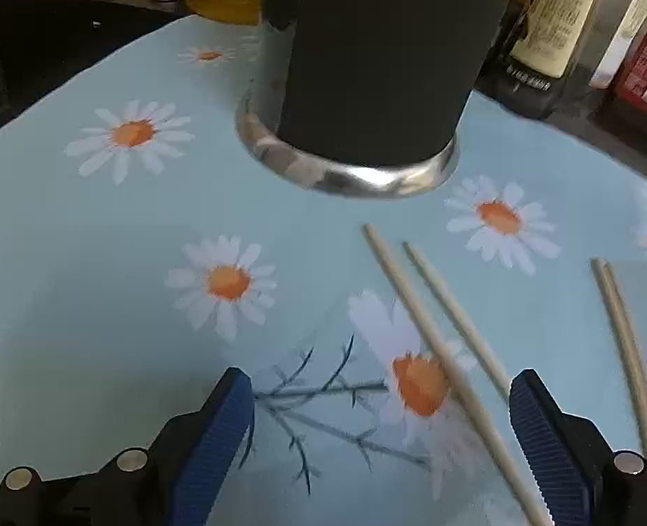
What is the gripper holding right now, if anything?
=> Nothing, it's empty
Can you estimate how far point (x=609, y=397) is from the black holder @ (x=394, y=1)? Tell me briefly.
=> 0.171 m
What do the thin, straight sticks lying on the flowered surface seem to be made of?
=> Wood or bamboo
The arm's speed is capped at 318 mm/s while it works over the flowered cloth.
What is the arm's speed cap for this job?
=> The arm's speed is capped at 318 mm/s.
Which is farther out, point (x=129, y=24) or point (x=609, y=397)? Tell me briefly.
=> My answer is point (x=129, y=24).
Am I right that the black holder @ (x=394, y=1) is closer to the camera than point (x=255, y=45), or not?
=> yes
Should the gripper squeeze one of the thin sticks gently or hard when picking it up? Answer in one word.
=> Gently
